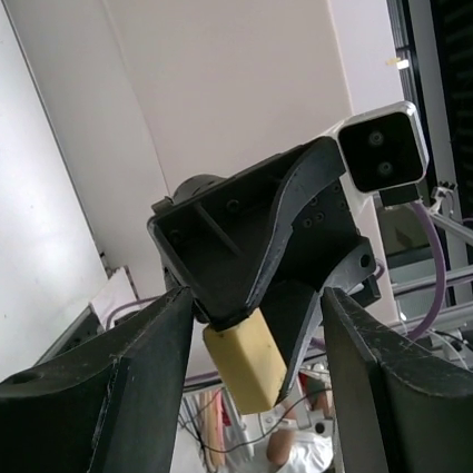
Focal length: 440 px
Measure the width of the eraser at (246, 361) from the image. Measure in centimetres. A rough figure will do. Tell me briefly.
From the image, the width of the eraser at (246, 361) is estimated at 2 centimeters.
